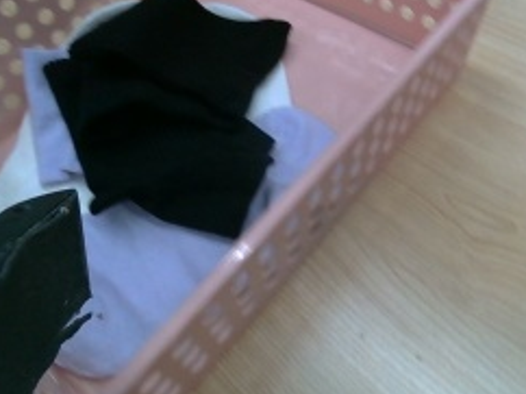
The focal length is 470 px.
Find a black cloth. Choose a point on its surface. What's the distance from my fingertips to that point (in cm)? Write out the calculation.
Where the fingertips would meet: pixel (312, 203), depth ≈ 11.2 cm
Black cloth: pixel (161, 72), depth ≈ 24.7 cm
Forward = object depth − fingertip depth = 24.7 − 11.2 = 13.5 cm
Right of the fingertips ≈ -6.8 cm
Down from the fingertips ≈ -6.0 cm
Straight-line distance = √(forward² + right² + down²) = √(13.5² + (-6.8)² + (-6.0)²) = 16.3 cm
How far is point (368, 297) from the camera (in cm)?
21.9
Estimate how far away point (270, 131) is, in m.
0.263
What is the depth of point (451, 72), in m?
0.258
